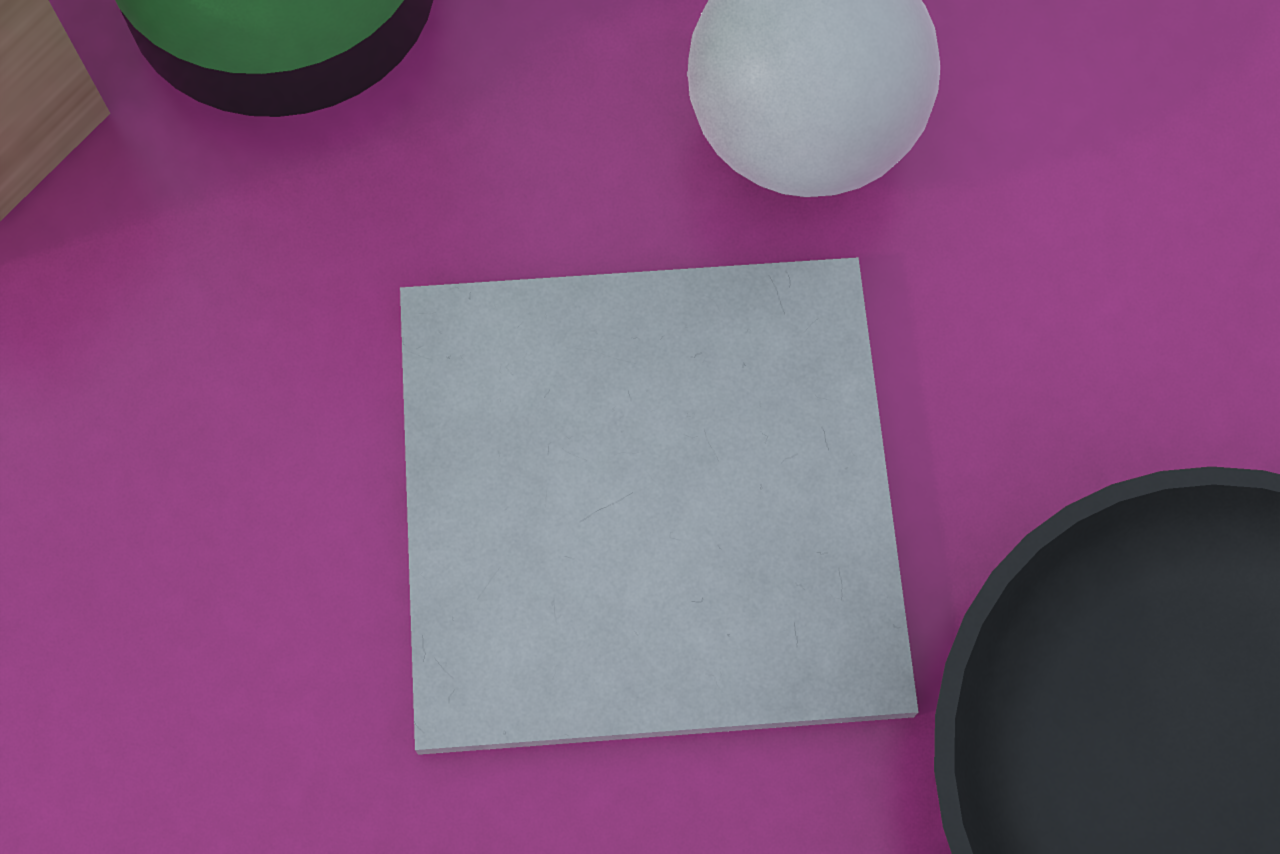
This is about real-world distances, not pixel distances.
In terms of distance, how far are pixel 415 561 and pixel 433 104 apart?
0.289ft

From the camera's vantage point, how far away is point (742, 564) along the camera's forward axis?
0.282m

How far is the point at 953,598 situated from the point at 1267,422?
64 mm

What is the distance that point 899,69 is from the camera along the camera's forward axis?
10.88 inches

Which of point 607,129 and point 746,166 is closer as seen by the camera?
point 746,166

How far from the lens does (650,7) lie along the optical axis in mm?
323

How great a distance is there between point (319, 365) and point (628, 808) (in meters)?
0.093

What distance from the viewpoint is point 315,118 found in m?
0.314

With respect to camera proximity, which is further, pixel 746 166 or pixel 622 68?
pixel 622 68

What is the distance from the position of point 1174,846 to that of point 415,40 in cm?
19.2

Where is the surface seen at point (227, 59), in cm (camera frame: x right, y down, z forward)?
(-7.1, -6.3, 29.6)

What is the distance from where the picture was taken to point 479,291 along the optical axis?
0.977 ft

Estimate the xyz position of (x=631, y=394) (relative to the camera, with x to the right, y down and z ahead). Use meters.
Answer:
(-0.001, -0.006, 0.291)

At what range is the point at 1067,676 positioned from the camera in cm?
27.6

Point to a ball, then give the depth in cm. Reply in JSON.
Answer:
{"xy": [813, 88], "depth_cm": 27.4}

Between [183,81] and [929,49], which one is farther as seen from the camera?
[183,81]

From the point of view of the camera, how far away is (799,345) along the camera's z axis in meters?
0.295

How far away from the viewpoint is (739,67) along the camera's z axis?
27.8 cm
